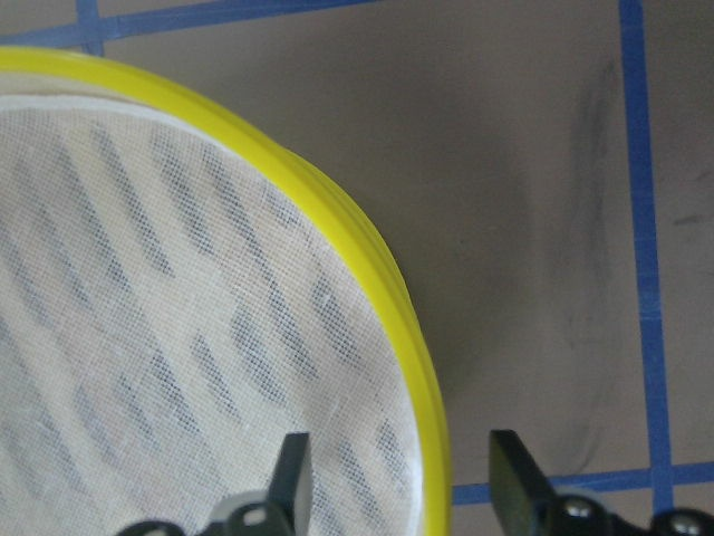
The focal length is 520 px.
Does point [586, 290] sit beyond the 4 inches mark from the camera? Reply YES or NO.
YES.
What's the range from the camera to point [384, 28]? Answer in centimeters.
Around 22.8 centimeters.
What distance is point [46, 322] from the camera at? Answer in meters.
Close to 0.157 meters.
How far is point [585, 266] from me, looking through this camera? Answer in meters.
Around 0.234 meters.
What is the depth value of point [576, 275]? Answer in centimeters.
Maybe 23.5 centimeters.
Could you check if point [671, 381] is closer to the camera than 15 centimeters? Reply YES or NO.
NO.
